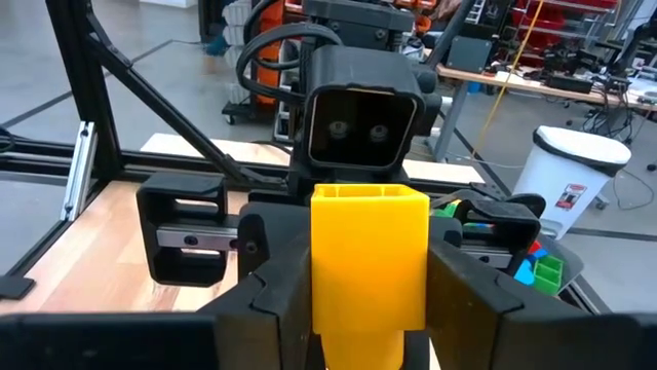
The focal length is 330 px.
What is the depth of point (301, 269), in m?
0.08
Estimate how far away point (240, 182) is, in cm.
58.3
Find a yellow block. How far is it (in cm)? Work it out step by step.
Location: (368, 216)
Opposite edges: (312, 276), (425, 276)
Apparent span = 425 - 312 = 113 px
Actual span: about 3.0 cm
Distance = focal length * actual span / apparent span = 330 * 3.0 / 113 = 8.8 cm
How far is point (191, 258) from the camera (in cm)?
16.8
